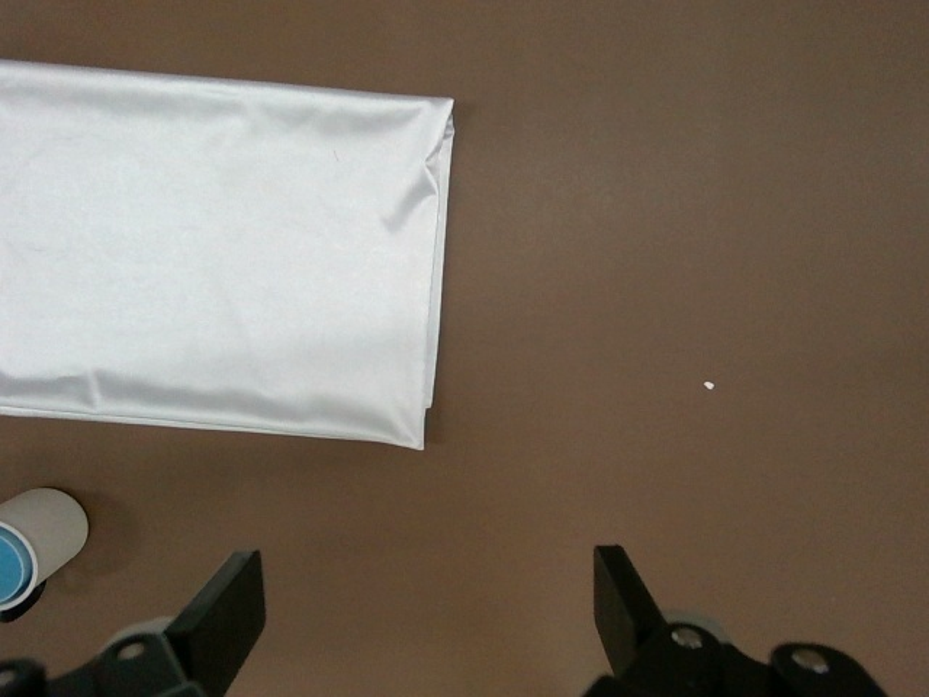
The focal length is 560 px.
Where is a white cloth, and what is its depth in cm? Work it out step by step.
Position in the image: (224, 246)
Endpoints: (200, 427), (229, 80)
Apparent size = √((229 - 200)² + (427 - 80)²) = 348 px
Real size ≈ 34.9 cm
Distance from the camera = focal length · real size / apparent size = 560 · 34.9 / 348 = 56.2 cm
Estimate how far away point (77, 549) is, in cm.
60.3
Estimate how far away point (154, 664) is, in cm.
9.9
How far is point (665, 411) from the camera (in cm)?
59.9
